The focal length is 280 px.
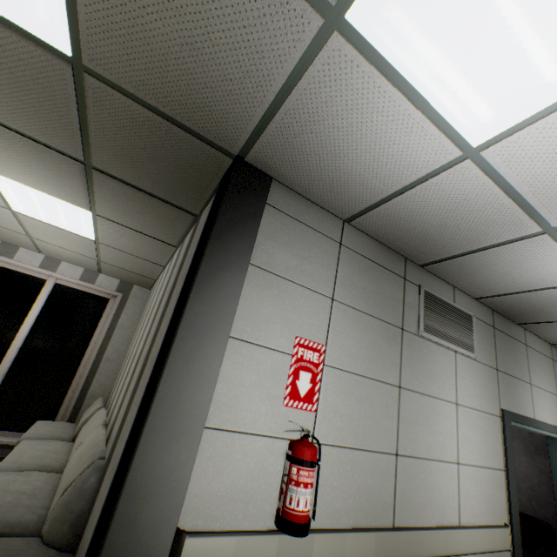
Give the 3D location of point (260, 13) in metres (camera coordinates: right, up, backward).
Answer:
(-0.07, 1.10, -1.16)

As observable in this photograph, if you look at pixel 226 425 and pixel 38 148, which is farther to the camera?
pixel 38 148

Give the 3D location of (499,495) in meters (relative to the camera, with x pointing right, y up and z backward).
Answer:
(2.10, -2.06, -2.65)

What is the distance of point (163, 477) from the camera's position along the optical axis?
51.4 inches

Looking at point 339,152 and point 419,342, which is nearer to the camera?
point 339,152

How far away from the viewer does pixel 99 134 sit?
2012 millimetres

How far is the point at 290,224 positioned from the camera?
2070 mm

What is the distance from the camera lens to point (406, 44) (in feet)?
3.79

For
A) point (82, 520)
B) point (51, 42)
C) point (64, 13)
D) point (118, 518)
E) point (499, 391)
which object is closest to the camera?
point (118, 518)

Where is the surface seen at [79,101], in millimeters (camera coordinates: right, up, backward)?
(-1280, 1140, -1793)

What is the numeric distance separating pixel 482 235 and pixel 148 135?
8.43ft

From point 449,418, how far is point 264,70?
3028 millimetres

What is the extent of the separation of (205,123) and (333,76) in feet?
2.69

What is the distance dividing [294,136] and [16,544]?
10.3 ft

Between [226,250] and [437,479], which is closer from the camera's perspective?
[226,250]

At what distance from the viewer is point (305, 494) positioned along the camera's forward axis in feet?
4.83

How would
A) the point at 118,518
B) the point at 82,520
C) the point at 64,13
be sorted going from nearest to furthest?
the point at 118,518 < the point at 64,13 < the point at 82,520

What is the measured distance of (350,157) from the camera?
1.73 m

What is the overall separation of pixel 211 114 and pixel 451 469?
3.30 m

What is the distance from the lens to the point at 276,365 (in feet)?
5.78

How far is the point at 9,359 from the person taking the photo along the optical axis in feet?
15.9

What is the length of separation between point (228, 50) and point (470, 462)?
11.8 feet

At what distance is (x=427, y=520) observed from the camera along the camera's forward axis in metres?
2.12
